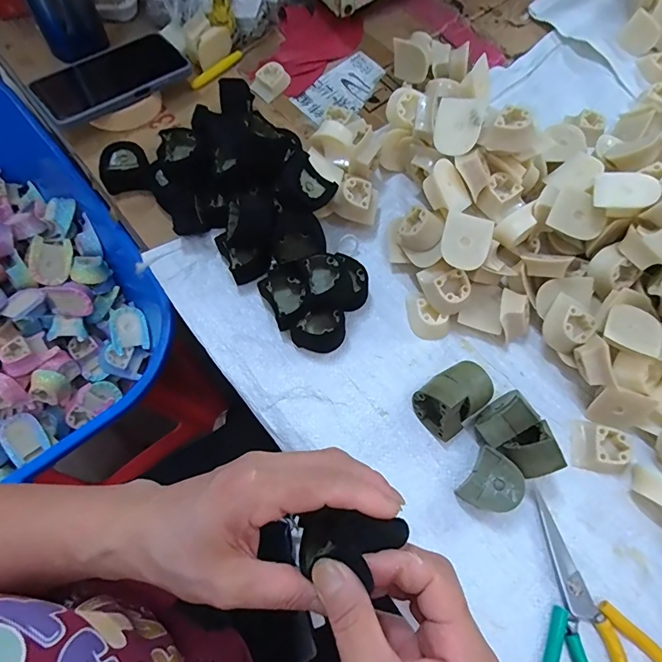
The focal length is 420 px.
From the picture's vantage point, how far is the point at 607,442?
1.207 feet

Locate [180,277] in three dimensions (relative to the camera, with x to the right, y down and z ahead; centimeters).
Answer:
(-14.9, -5.3, 42.0)

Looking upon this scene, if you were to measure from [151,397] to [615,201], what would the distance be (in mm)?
808

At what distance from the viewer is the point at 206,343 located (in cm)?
39.7

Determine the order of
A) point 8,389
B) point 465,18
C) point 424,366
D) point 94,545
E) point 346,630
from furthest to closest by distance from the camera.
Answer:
1. point 465,18
2. point 8,389
3. point 424,366
4. point 94,545
5. point 346,630

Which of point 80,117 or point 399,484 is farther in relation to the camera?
point 80,117

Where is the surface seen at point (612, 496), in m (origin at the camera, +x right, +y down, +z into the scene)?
(0.239, 0.140, 0.360)

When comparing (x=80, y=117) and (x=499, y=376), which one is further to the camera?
(x=80, y=117)

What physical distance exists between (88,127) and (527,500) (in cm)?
57.6

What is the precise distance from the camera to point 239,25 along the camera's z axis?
525mm

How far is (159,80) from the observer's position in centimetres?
47.5

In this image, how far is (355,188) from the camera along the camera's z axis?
1.385 ft

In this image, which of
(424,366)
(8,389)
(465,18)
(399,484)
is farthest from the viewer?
(465,18)

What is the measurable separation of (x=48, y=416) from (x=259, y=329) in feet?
1.09

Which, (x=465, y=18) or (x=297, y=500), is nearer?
(x=297, y=500)

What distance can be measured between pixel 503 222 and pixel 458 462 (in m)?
0.22

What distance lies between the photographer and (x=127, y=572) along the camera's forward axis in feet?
0.74

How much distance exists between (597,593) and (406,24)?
658 millimetres

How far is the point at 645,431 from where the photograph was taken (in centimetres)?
37.2

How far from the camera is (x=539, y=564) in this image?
339 millimetres

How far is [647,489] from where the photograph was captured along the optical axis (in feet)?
1.15

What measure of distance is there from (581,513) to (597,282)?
0.20 meters

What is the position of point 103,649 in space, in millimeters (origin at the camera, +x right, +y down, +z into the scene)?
(-105, 147, 196)
